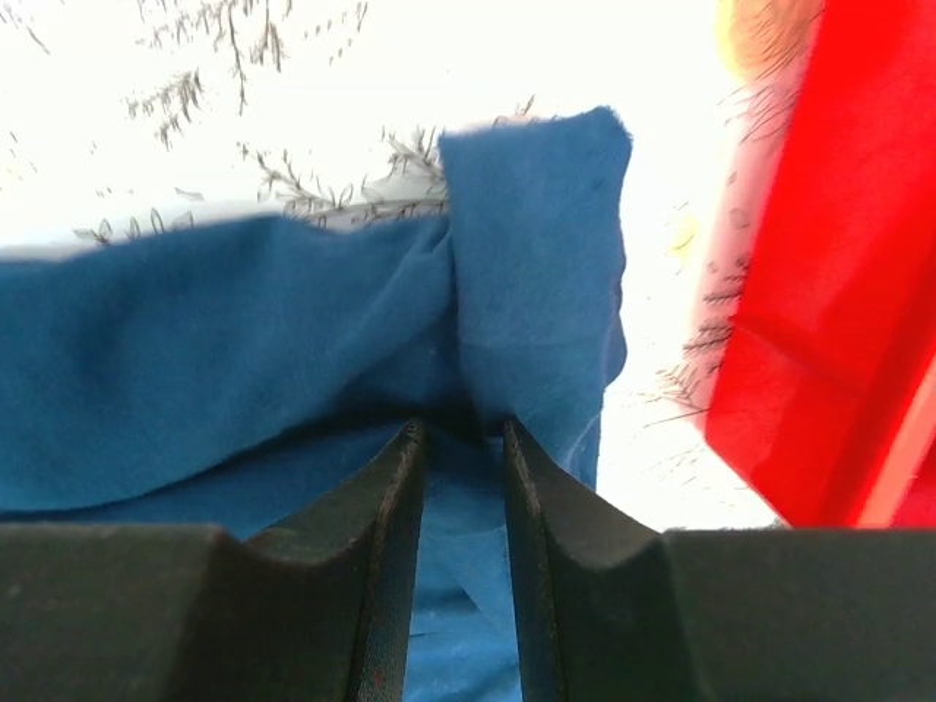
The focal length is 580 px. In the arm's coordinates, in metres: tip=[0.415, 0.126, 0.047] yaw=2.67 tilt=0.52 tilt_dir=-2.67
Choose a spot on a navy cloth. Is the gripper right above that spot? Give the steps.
Navy cloth: at (209, 373)
Spot straight below the gripper: (458, 422)
Gap right in the picture ≈ -0.057 m
Gap up in the picture ≈ 0.022 m
Picture right, in the arm's axes = (cos(yaw), sin(yaw)) = (cos(2.67), sin(2.67)) = (-0.891, 0.454)
Picture up, in the arm's axes = (-sin(yaw), cos(yaw)) = (-0.454, -0.891)
Move = gap right * picture right + gap up * picture up = -0.057 * (-0.891, 0.454) + 0.022 * (-0.454, -0.891) = (0.041, -0.045) m
Goal = tip + move = (0.415, 0.126) + (0.041, -0.045) = (0.456, 0.081) m
Length of the move = sqrt(0.041^2 + (-0.045)^2) = 0.061 m
Lined up (within 0.02 m)? 0.061 >= 0.02, so no
